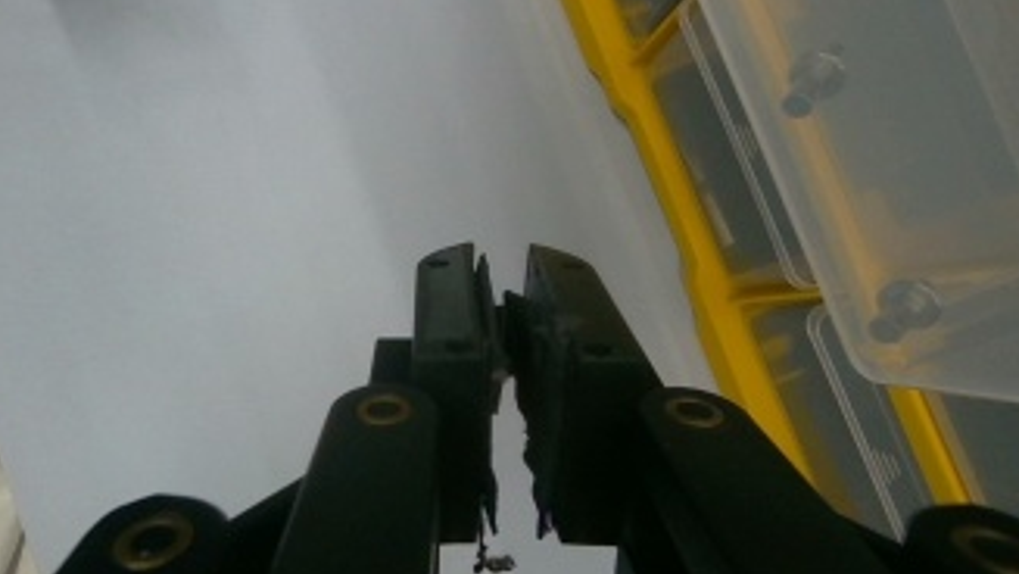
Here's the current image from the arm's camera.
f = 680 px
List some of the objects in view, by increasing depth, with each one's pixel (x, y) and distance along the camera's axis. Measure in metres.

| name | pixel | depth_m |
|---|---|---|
| small metal screw | [905, 307] | 0.208 |
| small metal screw | [814, 76] | 0.215 |
| clear plastic container | [849, 432] | 0.266 |
| clear plastic container | [690, 82] | 0.287 |

